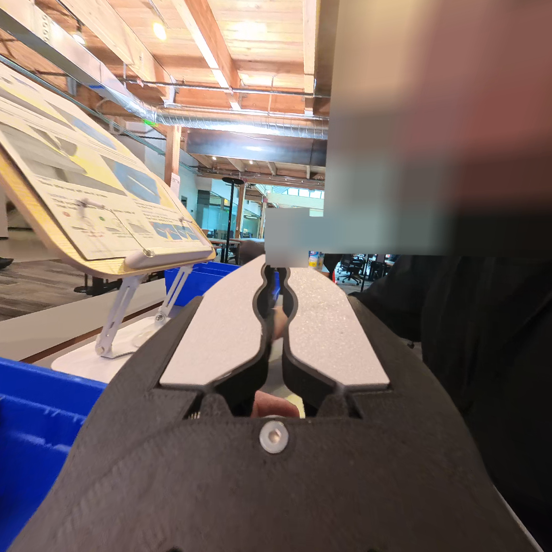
<question>Do you think pixel (154, 336) or pixel (59, 181) is closer to the camera?</question>
<answer>pixel (154, 336)</answer>
<question>Do you think pixel (147, 176) or pixel (444, 494) is closer to the camera?</question>
<answer>pixel (444, 494)</answer>
<question>Do you think pixel (17, 343) or pixel (74, 26) is closer to the camera?</question>
<answer>pixel (17, 343)</answer>
<question>What's the 3D distance pixel (5, 415) to pixel (59, 181) in centimeters? Round it. Leave out the unit.</question>
<answer>23</answer>
<question>depth of pixel (5, 415)
I need it in centimeters. Round it. Leave out the unit.</question>
<answer>17</answer>
